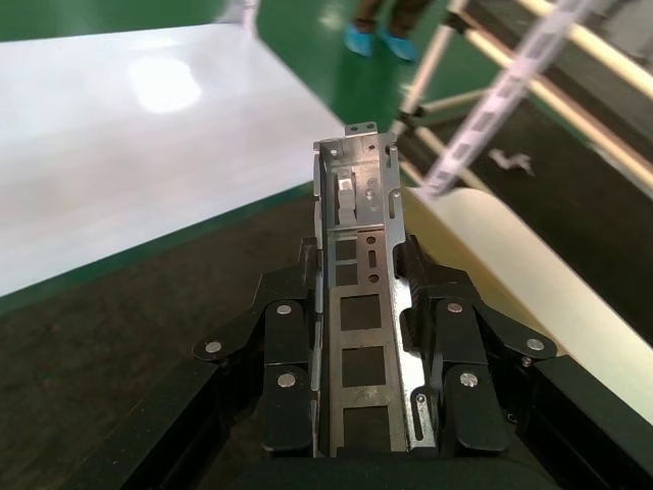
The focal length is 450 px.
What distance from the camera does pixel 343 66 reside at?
2.281 metres

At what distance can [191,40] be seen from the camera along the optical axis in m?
0.703

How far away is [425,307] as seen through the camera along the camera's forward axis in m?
0.125

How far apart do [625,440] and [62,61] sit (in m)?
0.703

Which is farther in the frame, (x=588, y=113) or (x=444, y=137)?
(x=444, y=137)

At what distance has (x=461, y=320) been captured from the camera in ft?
0.368

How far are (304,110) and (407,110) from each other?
0.646 metres

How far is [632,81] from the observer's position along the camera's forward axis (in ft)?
2.613

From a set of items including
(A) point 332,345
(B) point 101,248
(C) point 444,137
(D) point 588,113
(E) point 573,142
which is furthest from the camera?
(E) point 573,142

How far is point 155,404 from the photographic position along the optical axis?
0.293 feet

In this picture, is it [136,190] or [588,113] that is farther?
[588,113]

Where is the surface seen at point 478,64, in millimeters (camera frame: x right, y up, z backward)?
(784, 932, -2285)

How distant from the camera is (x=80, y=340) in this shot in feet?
0.891

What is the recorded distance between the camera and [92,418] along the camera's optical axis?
0.247 meters

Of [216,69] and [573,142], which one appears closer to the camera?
[216,69]

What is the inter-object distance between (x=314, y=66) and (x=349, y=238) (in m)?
2.224

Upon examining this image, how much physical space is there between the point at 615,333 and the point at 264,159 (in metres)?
0.471

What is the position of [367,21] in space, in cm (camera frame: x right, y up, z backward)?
(21.8, 117.1, -233.3)

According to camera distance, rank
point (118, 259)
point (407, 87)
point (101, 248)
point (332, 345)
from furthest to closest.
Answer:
1. point (407, 87)
2. point (101, 248)
3. point (118, 259)
4. point (332, 345)

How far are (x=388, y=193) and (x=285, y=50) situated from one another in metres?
2.234

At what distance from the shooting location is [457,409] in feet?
0.278

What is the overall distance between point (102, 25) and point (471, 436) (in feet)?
6.151

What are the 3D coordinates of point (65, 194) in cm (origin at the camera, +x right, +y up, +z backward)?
(-27.5, 5.3, -47.1)
